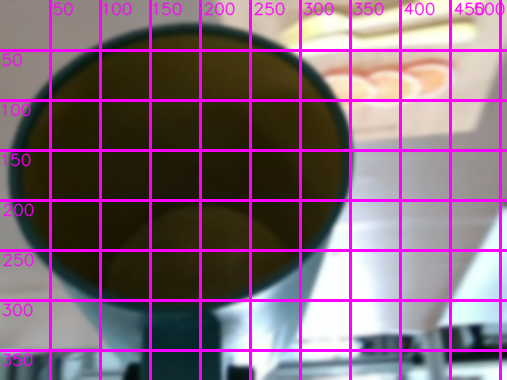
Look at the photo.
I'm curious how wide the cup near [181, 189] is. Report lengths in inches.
around 2.6 inches
